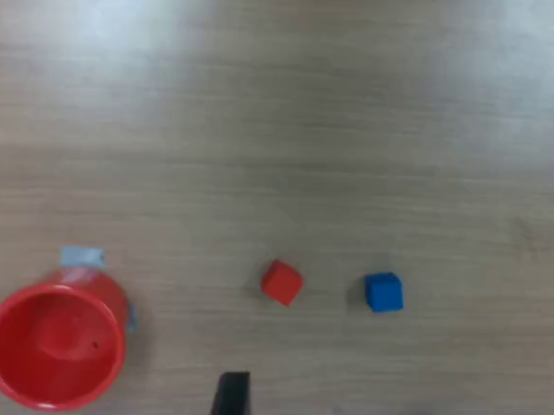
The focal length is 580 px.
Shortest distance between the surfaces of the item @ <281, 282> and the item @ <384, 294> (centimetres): 5.9
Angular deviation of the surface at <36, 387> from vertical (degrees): 6
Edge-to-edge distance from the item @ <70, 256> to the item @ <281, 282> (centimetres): 12.8
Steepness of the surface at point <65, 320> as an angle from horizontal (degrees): 9
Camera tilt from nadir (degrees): 13
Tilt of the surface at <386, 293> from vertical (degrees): 84
